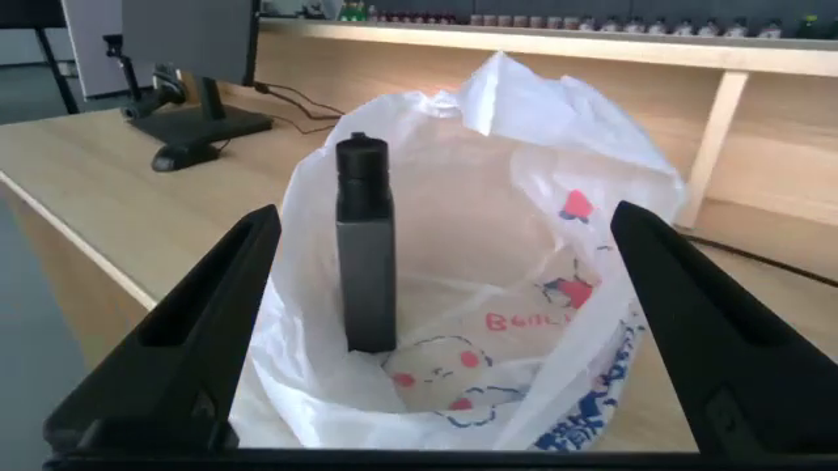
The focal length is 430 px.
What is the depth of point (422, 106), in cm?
34.8
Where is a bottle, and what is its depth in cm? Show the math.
Pixel: (367, 249)
Edge pixels: (338, 243), (394, 241)
Size in pixels = √((394 − 338)² + (243 − 241)²) = 56 px
Physical size ≈ 3.1 cm
Depth = focal length × physical size / size in pixels = 430 × 3.1 / 56 = 23.8 cm
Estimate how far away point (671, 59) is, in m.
0.418
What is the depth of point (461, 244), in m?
0.372
